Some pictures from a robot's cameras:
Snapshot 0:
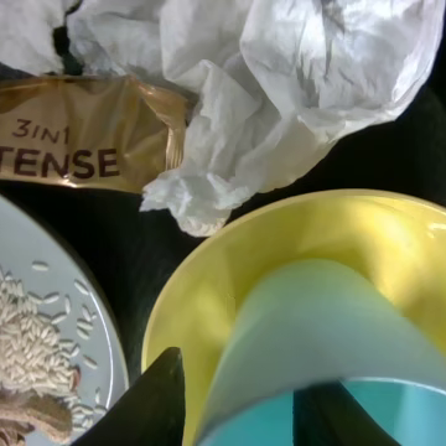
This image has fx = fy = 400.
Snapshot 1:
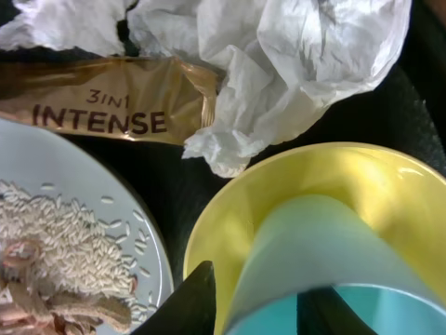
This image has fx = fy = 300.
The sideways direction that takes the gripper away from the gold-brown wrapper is right.
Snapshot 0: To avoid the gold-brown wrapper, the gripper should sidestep right.
